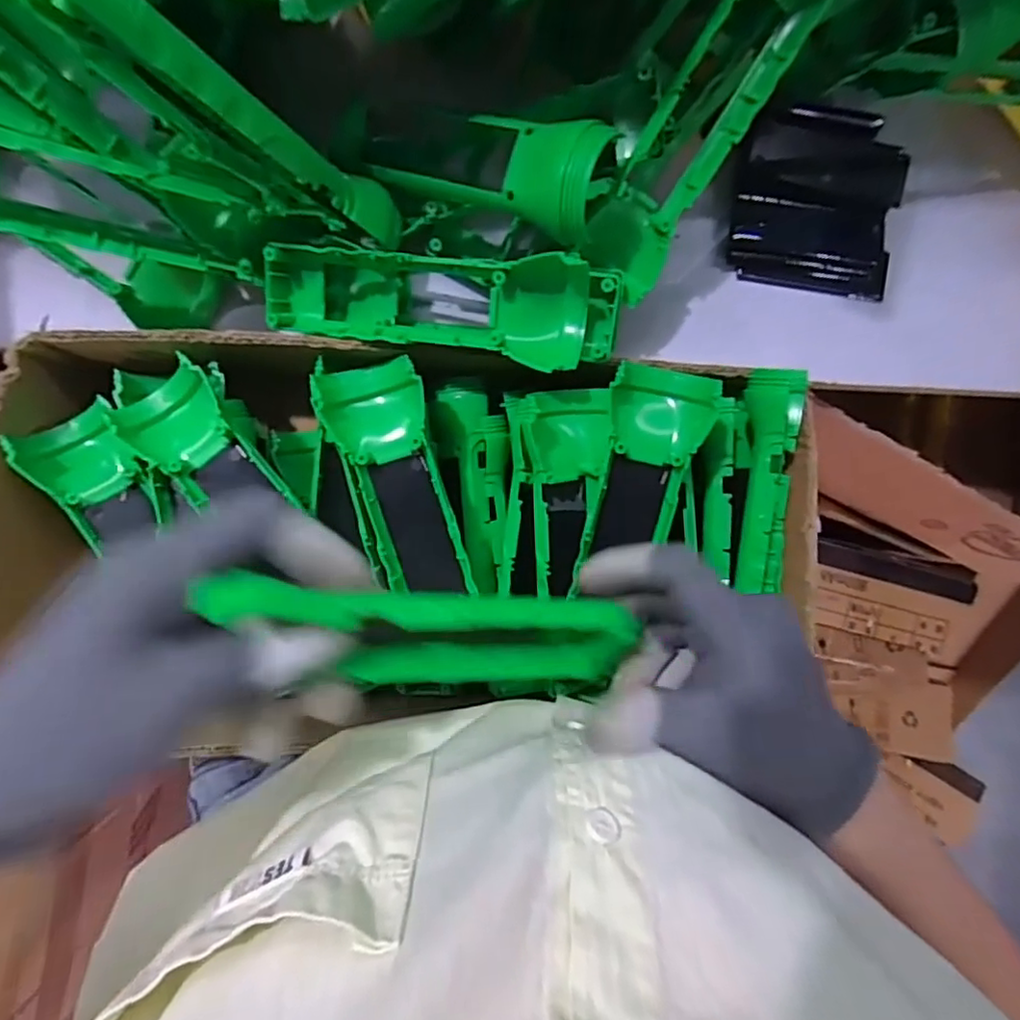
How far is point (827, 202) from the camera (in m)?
0.336
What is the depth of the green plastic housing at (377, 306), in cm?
31.0
